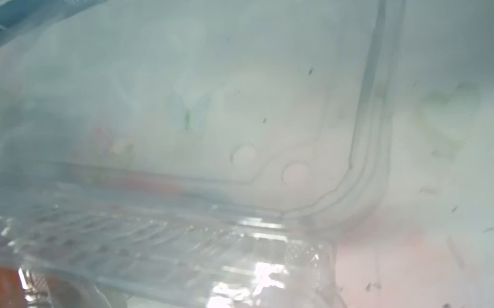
d(point (428, 300), point (327, 165)) (centimetres): 10.3
how much farther point (100, 185) is than point (327, 165) (centimetres): 11.2
real distance point (414, 274) to point (100, 185) (centimetres): 27.8
direct distance point (312, 171)–point (405, 67) (centimetres): 8.8
depth reading for point (414, 274) (centimetres): 18.1
point (405, 67) camera depth (centimetres): 19.7
proximity winner point (312, 171) vs point (428, 300): point (428, 300)
sensor-to-point (356, 289) distance (centimetres): 19.9
